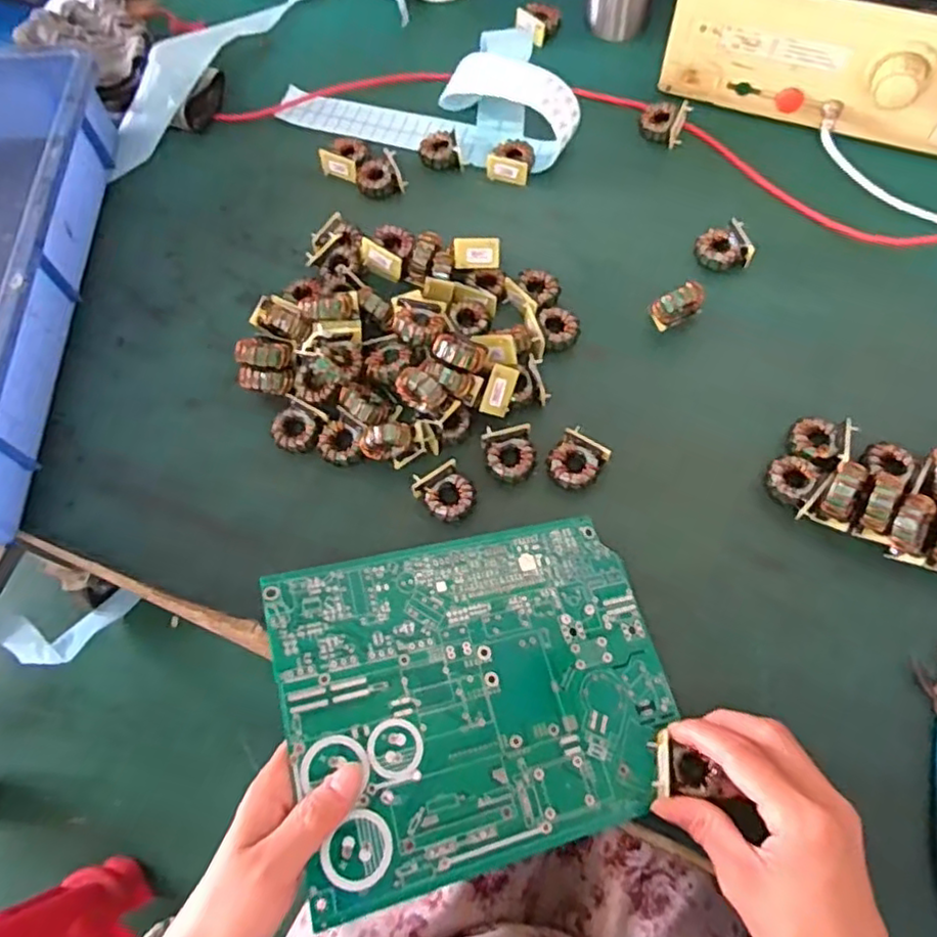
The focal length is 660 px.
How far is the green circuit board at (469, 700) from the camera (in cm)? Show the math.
Edges: (291, 771), (674, 697)
Actual size ≈ 22.6 cm
Apparent size = √((674 − 291)² + (771 − 697)²) = 390 px
Depth = focal length × actual size / apparent size = 660 × 22.6 / 390 = 38.2 cm
